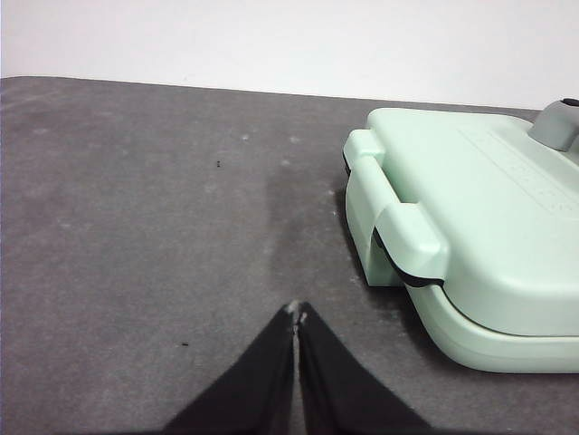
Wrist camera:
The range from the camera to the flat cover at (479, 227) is 228 mm.
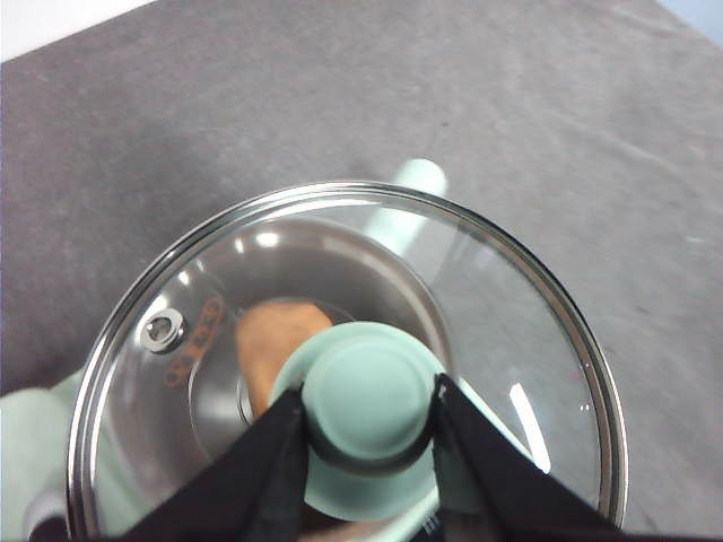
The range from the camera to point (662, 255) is 472 mm.
